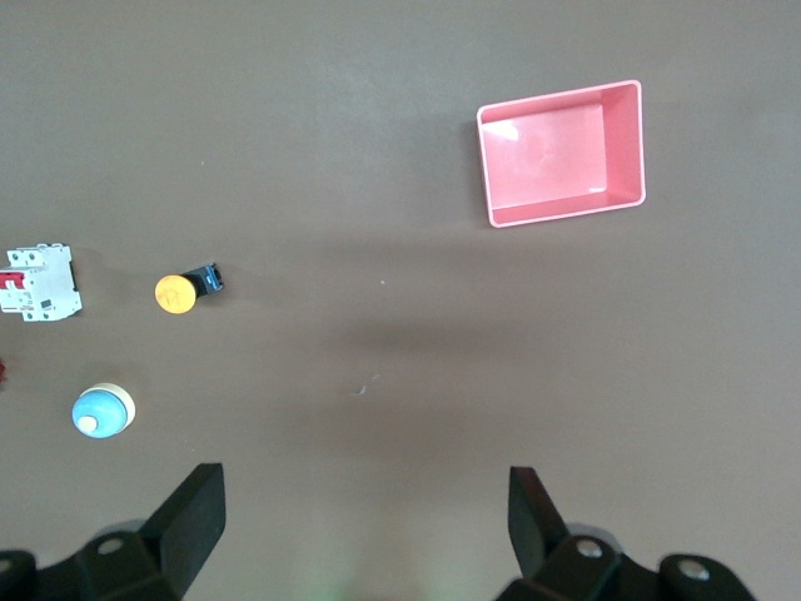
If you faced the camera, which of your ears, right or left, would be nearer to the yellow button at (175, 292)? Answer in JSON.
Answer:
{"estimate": "right"}
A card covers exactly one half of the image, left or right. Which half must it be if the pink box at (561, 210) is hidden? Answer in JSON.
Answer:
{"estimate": "right"}
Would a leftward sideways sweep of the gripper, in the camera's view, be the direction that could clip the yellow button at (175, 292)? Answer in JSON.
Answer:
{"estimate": "yes"}
